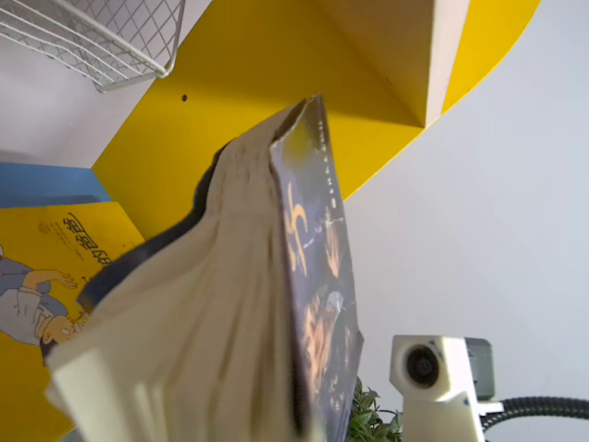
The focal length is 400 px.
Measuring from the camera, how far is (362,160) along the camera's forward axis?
1.101 feet

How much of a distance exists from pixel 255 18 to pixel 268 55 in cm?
3.2

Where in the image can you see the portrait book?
(192, 403)

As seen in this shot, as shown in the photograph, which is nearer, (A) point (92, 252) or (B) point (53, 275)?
(B) point (53, 275)

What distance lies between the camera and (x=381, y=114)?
331 millimetres

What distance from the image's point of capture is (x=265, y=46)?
35.5cm

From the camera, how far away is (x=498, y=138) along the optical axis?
0.619 m

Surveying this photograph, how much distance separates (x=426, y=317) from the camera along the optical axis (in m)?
0.644

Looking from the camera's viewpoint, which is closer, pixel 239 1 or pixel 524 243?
pixel 239 1

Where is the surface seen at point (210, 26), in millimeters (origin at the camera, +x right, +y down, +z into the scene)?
(-78, -161, 367)

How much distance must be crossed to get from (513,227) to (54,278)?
22.79 inches

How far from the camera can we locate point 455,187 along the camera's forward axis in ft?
2.072

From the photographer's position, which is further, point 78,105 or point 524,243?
point 524,243

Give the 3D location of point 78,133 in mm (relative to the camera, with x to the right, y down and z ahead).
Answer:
(-275, -104, 478)

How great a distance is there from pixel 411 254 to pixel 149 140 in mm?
424

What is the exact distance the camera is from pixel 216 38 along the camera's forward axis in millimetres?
366

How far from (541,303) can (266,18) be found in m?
0.503

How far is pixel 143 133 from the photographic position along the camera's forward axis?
1.278 ft
